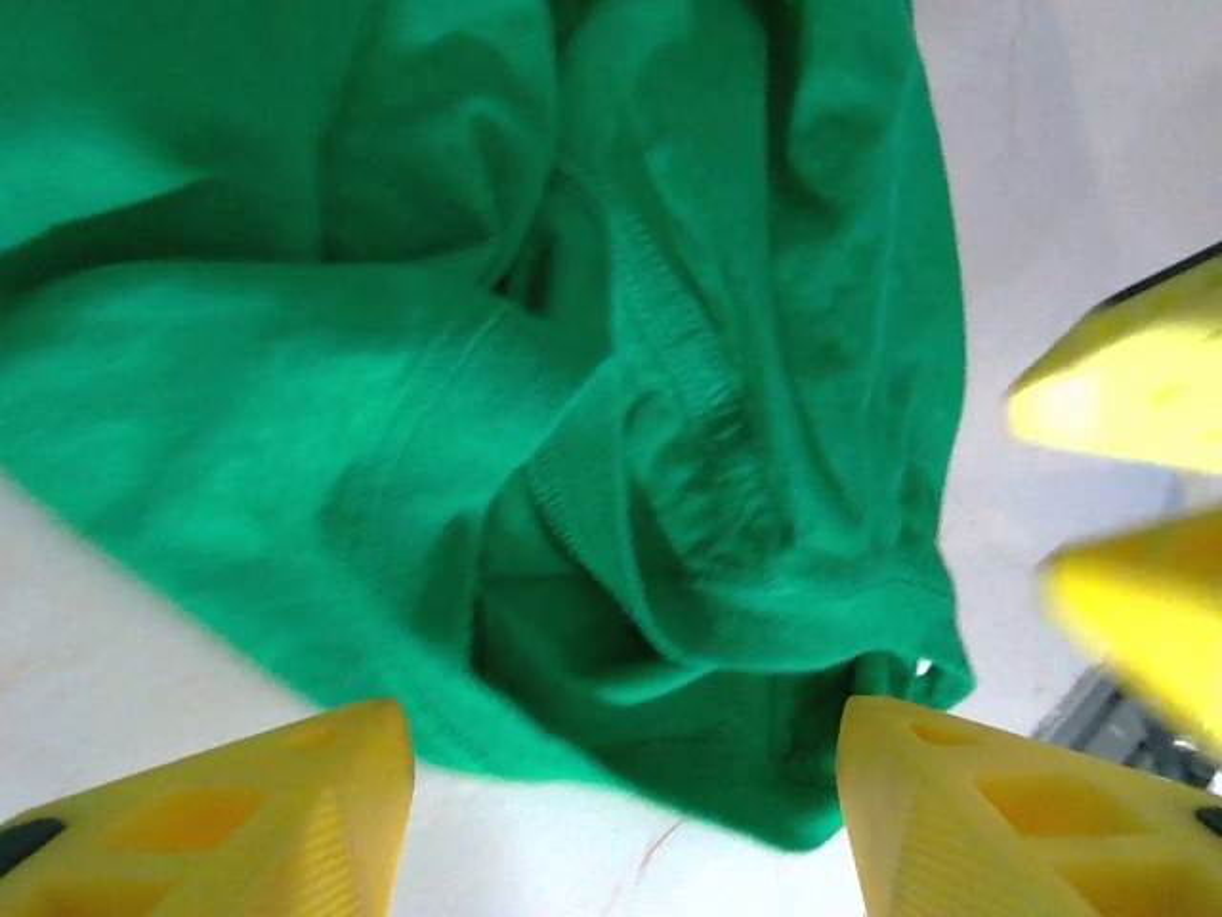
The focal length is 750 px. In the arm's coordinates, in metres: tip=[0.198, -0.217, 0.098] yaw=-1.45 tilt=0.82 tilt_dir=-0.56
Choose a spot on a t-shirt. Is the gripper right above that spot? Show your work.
T-shirt: pixel (384, 421)
Going straight down, the gripper lands at: (453, 685)
Offset right in the image ~ -0.019 m
Offset up in the image ~ 0.046 m
Image right, in the arm's axes = (cos(yaw), sin(yaw)) = (cos(-1.45), sin(-1.45)) = (0.121, -0.993)
Image up, in the arm's axes = (-sin(yaw), cos(yaw)) = (0.993, 0.121)
Move = offset right * image right + offset up * image up = -0.019 * (0.121, -0.993) + 0.046 * (0.993, 0.121) = (0.043, 0.024) m
Goal = tip + move = (0.198, -0.217) + (0.043, 0.024) = (0.241, -0.193) m
Length of the move = sqrt(0.043**2 + 0.024**2) = 0.049 m
Lined up (within 0.02 m)? 0.049 >= 0.02, so no
